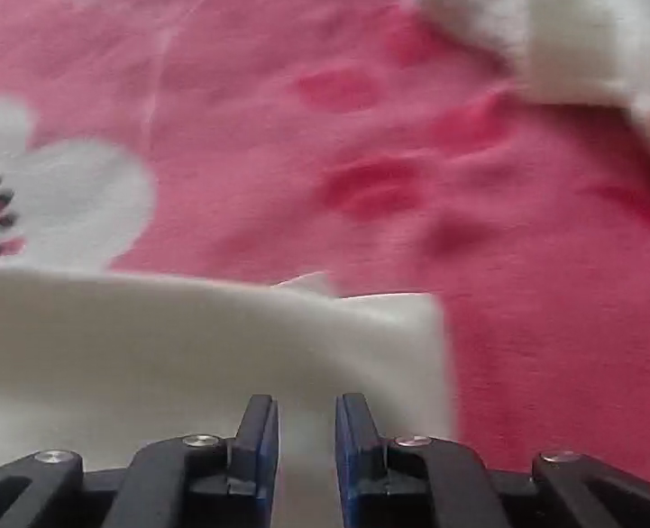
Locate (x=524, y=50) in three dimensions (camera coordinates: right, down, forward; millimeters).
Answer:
(103, -110, 327)

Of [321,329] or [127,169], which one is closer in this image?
[321,329]

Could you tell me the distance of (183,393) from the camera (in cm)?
18.8

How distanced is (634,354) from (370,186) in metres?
0.13

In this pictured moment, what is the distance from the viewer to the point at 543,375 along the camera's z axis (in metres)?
0.23

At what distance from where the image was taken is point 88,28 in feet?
1.30

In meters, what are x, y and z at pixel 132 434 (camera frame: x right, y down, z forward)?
(-0.052, 0.047, 0.177)

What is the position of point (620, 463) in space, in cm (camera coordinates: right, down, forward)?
(9.7, 6.6, 20.2)

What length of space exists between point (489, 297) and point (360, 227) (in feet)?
0.20

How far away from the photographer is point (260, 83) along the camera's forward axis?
35.4cm

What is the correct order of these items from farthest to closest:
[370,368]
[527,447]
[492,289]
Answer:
[492,289] > [527,447] > [370,368]

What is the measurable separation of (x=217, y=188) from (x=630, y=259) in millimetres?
180

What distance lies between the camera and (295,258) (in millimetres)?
267

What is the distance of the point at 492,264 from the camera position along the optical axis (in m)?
0.26

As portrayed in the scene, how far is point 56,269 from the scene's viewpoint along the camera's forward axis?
8.25 inches

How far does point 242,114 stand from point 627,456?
0.781ft

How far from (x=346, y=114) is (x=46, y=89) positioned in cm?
17.1

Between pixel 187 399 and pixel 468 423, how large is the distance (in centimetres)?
9.2

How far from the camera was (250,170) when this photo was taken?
1.001 ft

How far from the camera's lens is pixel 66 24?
40.3cm

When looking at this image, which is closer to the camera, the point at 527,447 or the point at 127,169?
the point at 527,447

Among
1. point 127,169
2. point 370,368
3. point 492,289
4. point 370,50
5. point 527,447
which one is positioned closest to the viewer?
point 370,368

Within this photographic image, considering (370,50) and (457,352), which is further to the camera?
(370,50)
